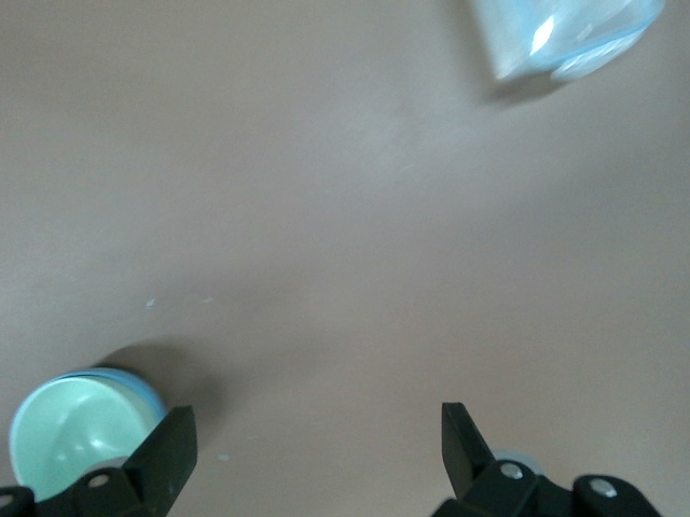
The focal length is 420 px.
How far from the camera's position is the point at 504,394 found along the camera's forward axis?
0.481 m

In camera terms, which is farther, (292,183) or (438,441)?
(438,441)

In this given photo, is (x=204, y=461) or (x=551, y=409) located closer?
(x=204, y=461)

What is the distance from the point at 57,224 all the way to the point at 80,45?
0.567 feet

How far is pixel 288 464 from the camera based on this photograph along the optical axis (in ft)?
1.523

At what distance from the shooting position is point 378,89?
0.426 meters

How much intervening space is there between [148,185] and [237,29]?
0.582ft

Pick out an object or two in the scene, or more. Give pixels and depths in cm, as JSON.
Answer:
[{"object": "green bowl", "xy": [71, 430], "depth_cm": 39.6}, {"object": "blue bowl", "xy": [136, 383], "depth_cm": 40.6}]

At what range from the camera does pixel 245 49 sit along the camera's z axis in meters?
0.408

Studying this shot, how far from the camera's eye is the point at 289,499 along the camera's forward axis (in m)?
0.468

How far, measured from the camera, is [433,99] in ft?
1.422

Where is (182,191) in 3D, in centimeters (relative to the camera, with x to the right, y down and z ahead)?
(-16.6, -6.9, 41.8)

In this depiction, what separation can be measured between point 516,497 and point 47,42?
0.507m

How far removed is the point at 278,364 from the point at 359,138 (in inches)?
10.03

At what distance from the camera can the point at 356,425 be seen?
0.467 m

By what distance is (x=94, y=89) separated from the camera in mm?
398

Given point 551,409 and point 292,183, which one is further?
point 551,409

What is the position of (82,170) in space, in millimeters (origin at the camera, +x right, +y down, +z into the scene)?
(-260, -88, 406)
